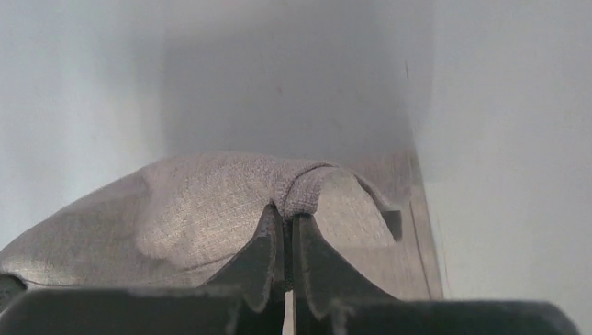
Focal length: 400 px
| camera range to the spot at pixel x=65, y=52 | 43.4 centimeters |
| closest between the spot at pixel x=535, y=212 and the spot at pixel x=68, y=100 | the spot at pixel x=535, y=212 |
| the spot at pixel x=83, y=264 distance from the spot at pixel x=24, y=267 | 3.9 centimeters |
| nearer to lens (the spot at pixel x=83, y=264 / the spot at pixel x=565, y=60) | the spot at pixel x=83, y=264 |
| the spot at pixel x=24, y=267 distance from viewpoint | 21.8 centimeters |
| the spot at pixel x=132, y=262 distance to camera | 20.2 centimeters |
